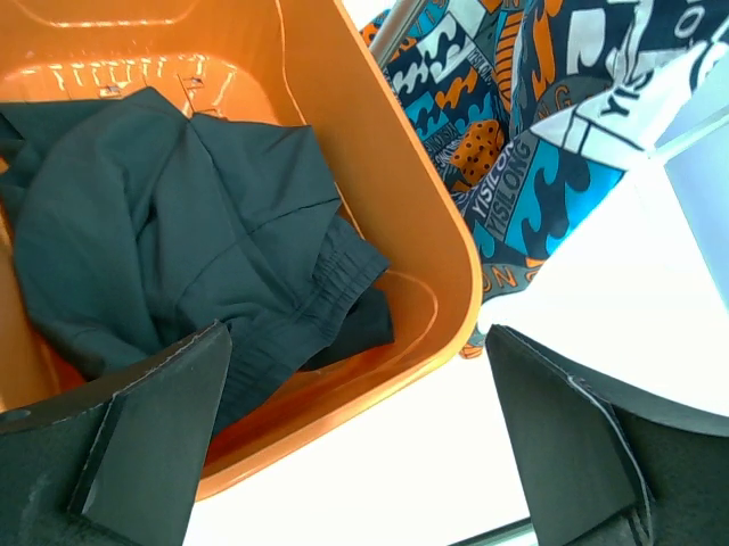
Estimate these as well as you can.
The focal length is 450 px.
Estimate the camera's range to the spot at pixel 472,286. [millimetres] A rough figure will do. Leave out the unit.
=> 295
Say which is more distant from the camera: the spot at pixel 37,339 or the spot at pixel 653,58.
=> spot at pixel 37,339
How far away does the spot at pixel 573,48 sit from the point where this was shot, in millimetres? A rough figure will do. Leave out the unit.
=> 254
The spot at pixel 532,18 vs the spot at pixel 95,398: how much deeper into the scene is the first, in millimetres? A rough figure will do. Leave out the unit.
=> 210
